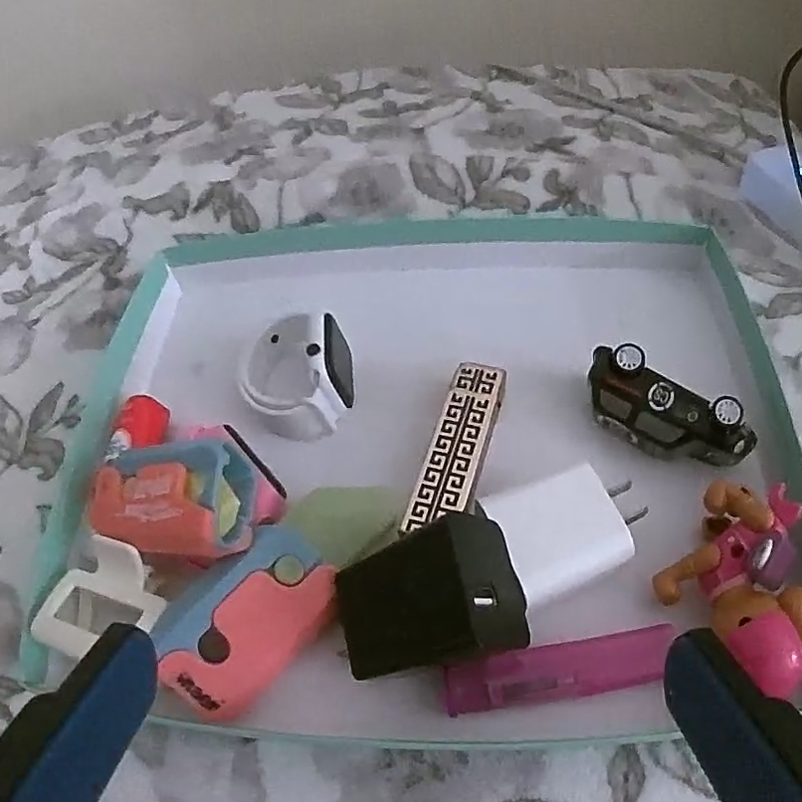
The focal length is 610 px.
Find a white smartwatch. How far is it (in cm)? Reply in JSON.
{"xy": [300, 376], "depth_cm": 24.7}
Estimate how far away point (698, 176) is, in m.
0.343
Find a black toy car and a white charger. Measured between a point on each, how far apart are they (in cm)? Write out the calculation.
Black toy car: pixel (669, 406), depth ~ 21.6 cm
White charger: pixel (569, 535), depth ~ 19.6 cm
Offset across the image ~ 6.4 cm
Depth offset = 21.6 - 19.6 = 2.0 cm
Straight-line distance = sqrt(offset across the image**2 + depth offset**2) = sqrt(6.4**2 + 2.0**2) = 6.7 cm
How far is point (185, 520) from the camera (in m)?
0.191
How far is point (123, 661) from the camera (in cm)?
9.0
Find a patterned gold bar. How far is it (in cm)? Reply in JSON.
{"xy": [455, 456], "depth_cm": 23.0}
